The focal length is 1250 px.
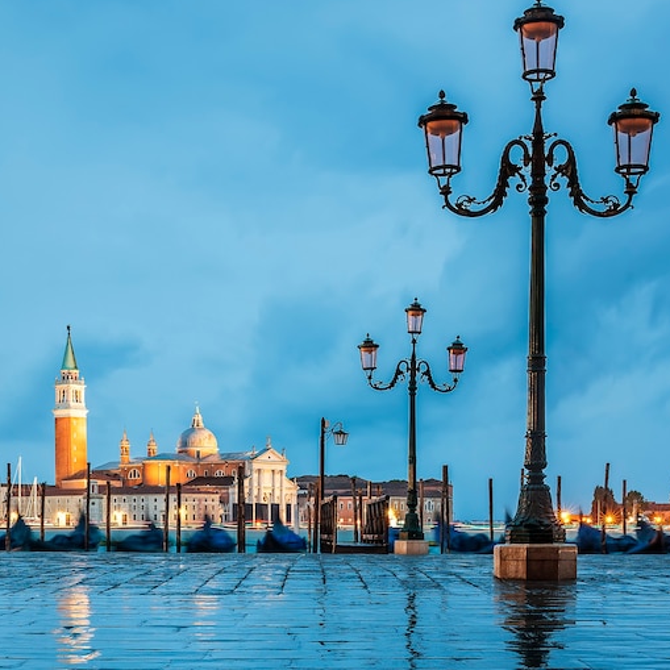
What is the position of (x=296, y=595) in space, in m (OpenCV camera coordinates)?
(-0.30, 2.05, 9.79)

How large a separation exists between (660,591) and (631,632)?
4.02 m

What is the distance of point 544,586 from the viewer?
11.0 meters

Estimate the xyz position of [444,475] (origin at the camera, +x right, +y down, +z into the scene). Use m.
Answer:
(3.44, 4.43, 39.26)

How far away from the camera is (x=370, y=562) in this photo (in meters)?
17.9

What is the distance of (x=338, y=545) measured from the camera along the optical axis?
34829mm

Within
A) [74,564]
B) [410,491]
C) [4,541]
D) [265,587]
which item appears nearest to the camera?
[265,587]

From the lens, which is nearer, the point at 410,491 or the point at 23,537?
the point at 410,491

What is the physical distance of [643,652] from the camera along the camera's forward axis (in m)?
5.81

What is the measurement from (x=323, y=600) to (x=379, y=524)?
22.4m

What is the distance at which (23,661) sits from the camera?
5429 mm

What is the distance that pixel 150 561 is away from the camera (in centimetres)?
1802

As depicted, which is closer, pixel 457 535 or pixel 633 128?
pixel 633 128

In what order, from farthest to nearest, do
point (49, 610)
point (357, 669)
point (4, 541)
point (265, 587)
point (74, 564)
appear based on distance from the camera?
point (4, 541) → point (74, 564) → point (265, 587) → point (49, 610) → point (357, 669)

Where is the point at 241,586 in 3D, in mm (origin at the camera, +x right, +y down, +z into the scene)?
(-829, 2231, 11065)

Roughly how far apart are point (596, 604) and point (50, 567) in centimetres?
831

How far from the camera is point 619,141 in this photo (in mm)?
11823

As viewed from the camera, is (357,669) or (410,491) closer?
(357,669)

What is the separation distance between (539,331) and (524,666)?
6930 millimetres

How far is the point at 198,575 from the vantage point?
13183mm

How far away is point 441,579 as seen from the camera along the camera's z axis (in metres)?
12.5

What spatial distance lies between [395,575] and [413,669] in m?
8.20

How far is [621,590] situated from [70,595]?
464 cm
